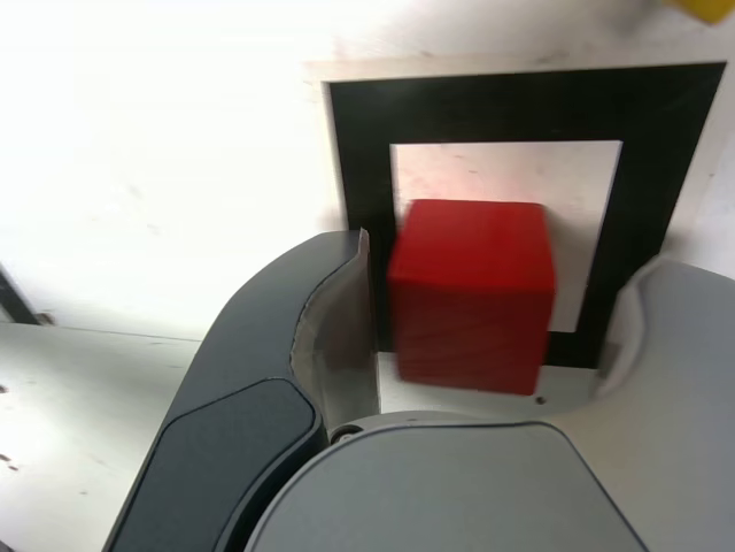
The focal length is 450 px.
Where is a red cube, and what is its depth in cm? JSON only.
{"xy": [471, 292], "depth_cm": 10.9}
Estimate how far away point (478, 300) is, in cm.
11.0
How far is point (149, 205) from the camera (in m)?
0.165
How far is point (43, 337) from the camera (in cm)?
23.5
